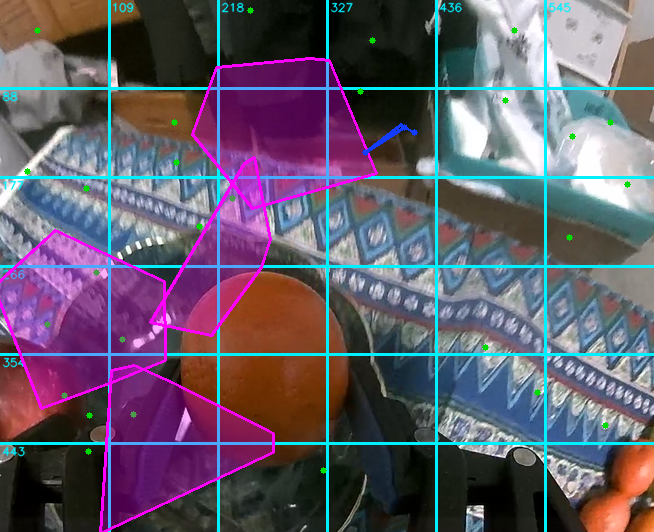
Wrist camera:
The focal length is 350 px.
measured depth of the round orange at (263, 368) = 0.088 m.
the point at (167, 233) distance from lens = 0.299 m.
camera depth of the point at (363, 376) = 0.103 m.
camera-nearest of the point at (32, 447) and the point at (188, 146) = The point at (32, 447).
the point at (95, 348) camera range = 0.232 m.
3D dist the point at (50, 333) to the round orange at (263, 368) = 0.292 m.
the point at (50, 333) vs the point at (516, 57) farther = The point at (516, 57).
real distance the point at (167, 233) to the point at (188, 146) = 0.102 m.
